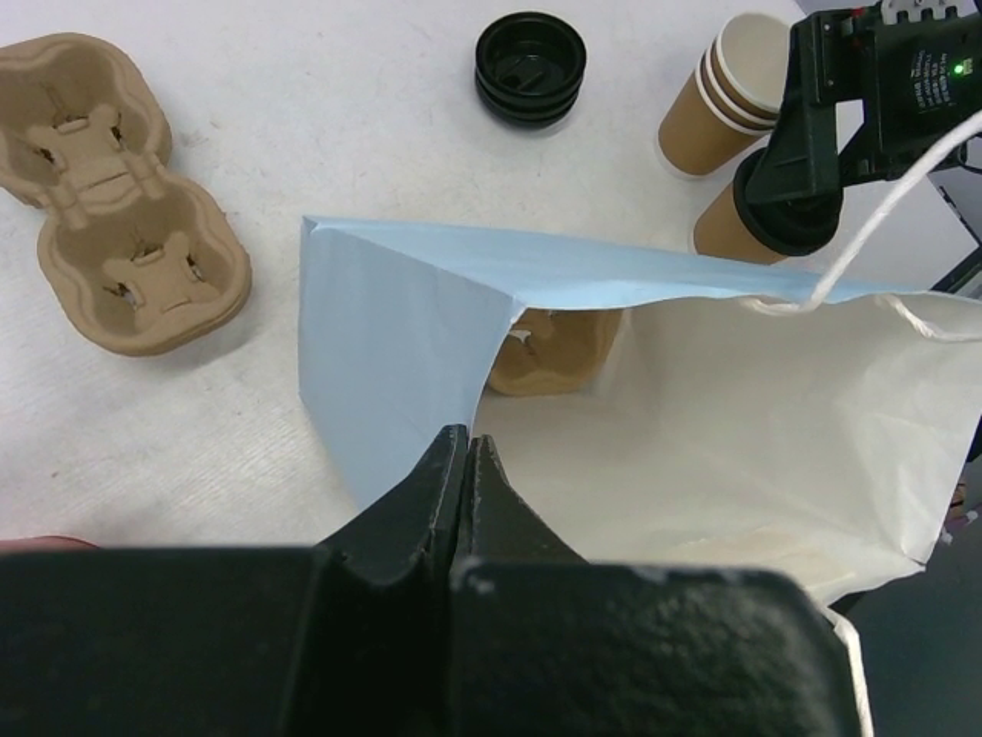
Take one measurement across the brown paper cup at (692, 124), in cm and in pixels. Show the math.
True span ≈ 6.7 cm
Endpoints: (672, 104), (728, 160)
Span in the image = √((728 - 672)² + (160 - 104)²) = 79 px
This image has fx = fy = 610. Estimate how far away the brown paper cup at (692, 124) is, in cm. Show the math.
Depth = focal length × true span / span in the image = 610 × 6.7 / 79 = 51.7 cm
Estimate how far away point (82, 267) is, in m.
0.360
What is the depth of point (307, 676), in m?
0.036
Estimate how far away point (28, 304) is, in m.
0.391
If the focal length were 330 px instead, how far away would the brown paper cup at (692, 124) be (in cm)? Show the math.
Depth = focal length × true span / span in the image = 330 × 6.7 / 79 = 28.0 cm
